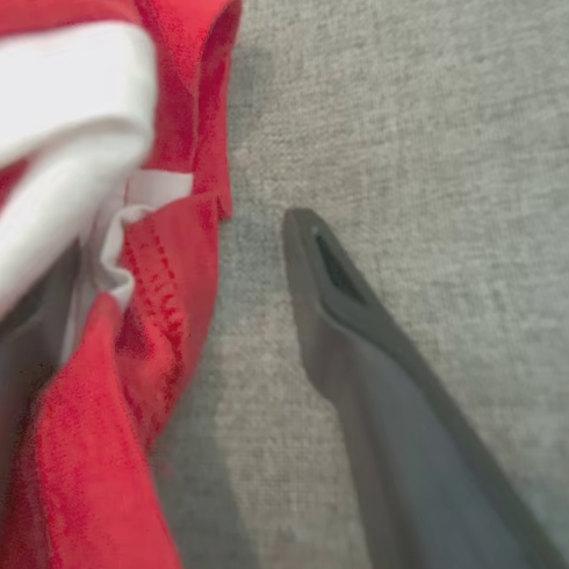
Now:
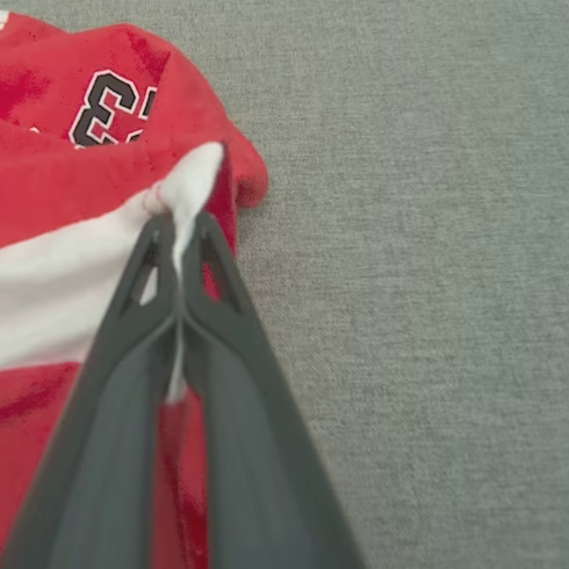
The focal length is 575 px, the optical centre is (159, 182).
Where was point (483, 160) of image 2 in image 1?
out of view
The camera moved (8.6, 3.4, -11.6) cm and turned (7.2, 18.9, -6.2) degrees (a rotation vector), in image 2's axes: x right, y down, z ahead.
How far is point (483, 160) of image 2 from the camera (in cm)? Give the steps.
Same point in image 1: out of view, so can't triangulate
Estimated depth ≈ 19.2 cm
